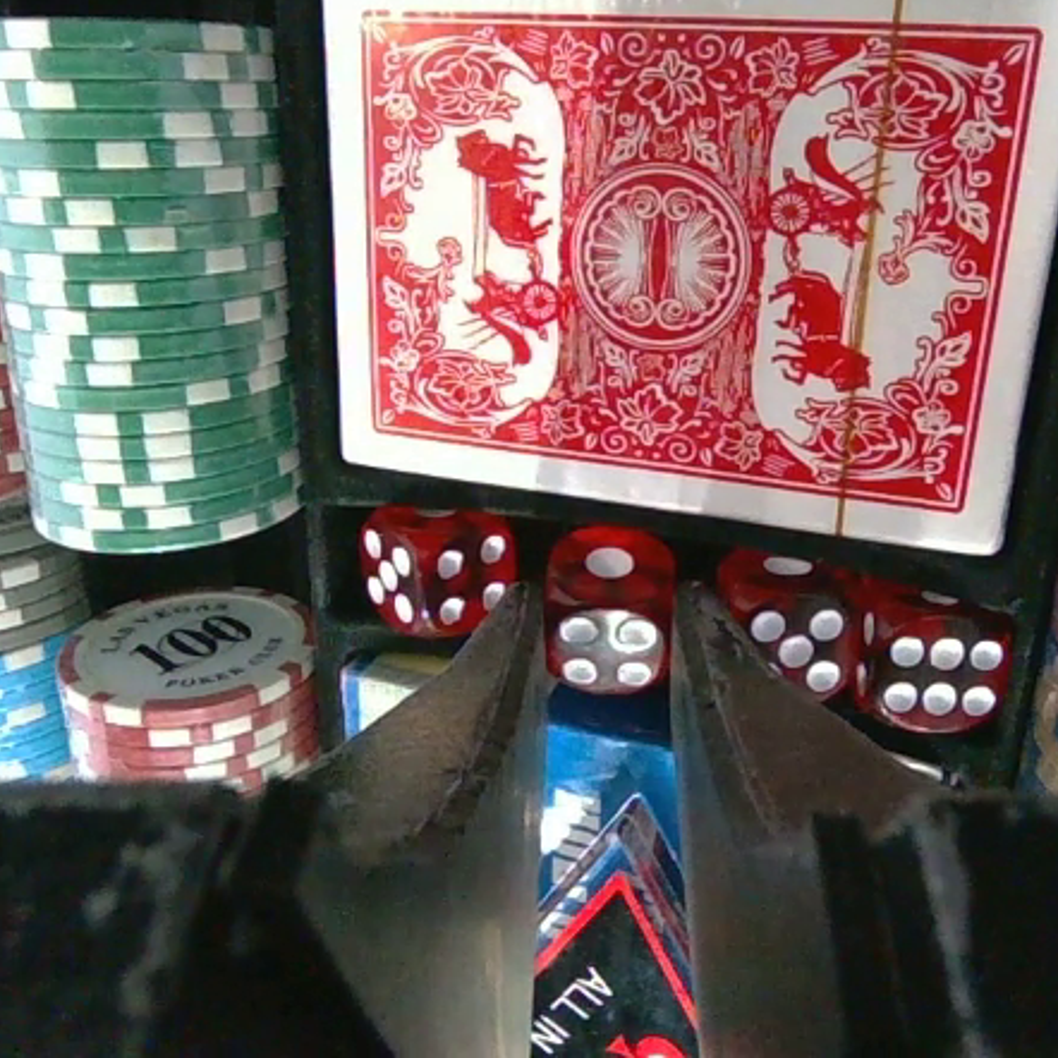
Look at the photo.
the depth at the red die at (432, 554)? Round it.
That's 15 cm.
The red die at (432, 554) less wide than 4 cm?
Yes
